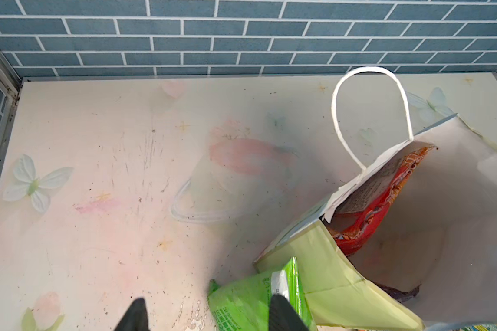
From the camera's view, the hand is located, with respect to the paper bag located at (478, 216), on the left.
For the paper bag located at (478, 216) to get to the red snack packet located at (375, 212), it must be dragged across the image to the left.
